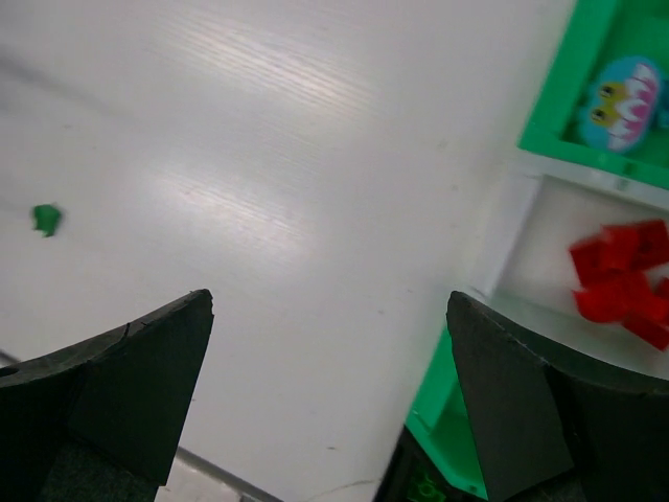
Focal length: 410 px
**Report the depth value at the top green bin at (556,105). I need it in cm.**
26.9

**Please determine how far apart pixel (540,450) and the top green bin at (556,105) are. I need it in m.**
0.254

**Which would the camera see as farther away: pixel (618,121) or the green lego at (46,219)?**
green lego at (46,219)

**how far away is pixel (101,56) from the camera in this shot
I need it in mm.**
376

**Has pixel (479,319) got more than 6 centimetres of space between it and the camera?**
yes

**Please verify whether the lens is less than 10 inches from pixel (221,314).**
no

